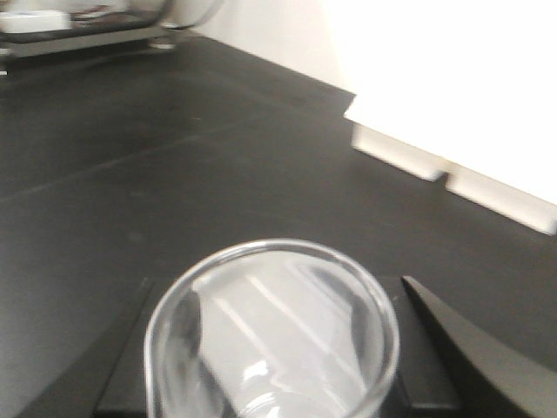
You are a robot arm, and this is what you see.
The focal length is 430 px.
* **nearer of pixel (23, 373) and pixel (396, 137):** pixel (23, 373)
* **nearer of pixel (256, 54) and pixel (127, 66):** pixel (127, 66)
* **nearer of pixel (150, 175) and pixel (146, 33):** pixel (150, 175)
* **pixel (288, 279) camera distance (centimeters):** 11
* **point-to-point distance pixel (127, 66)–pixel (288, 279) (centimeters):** 90
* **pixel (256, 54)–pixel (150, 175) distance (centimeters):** 59
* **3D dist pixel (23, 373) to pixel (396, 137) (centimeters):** 49
